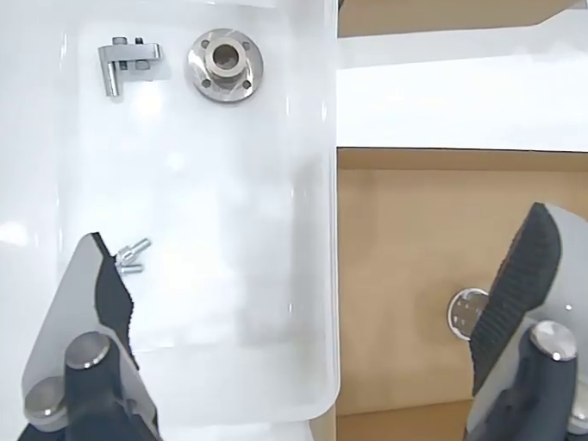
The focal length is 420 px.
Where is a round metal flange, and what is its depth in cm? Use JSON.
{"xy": [225, 59], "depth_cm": 31.5}
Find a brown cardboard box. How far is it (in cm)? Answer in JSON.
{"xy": [428, 224], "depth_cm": 35.5}
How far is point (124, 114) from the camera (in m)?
0.307
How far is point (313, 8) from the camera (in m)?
0.263
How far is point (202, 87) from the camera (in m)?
0.313
